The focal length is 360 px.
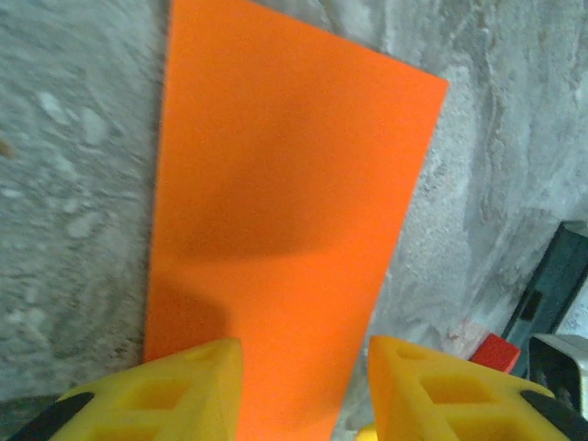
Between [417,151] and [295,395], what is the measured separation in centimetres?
10.0

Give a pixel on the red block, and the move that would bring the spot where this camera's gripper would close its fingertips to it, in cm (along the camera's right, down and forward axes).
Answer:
(496, 351), offset (19.4, 9.3, 25.9)

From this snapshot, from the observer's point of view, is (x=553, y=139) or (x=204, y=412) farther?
(x=553, y=139)

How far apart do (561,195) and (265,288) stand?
34.6 cm

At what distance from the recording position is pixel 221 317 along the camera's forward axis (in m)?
0.092

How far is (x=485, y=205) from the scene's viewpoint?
0.650ft

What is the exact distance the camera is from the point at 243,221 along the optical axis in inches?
3.28

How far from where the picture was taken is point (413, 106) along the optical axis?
0.354 ft

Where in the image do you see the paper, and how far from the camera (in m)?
(286, 184), 0.087 m

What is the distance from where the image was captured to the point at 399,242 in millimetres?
145

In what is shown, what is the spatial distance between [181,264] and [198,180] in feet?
0.062

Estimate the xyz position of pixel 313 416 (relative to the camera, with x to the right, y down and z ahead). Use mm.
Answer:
(7, 86, 157)

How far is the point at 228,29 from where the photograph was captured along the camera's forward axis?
0.063m

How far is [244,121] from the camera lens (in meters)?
0.073

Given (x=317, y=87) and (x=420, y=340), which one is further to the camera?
(x=420, y=340)

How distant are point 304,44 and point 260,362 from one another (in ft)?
0.294

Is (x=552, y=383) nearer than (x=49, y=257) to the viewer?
No

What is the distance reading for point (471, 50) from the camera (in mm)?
124

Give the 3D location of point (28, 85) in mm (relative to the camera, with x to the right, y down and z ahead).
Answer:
(-38, -19, 50)
